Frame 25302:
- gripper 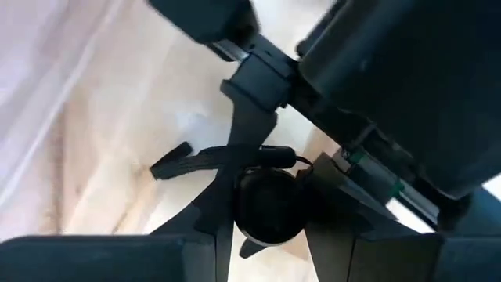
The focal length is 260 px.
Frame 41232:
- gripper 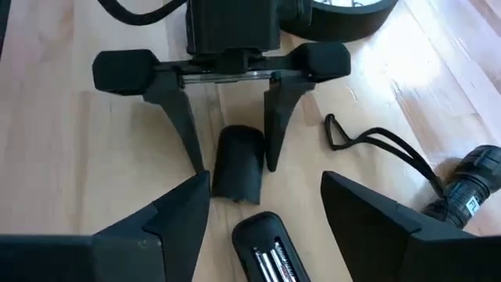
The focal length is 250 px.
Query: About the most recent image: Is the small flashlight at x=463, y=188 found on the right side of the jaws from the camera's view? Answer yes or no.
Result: Yes.
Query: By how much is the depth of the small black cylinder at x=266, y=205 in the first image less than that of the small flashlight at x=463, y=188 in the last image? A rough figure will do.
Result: 13cm.
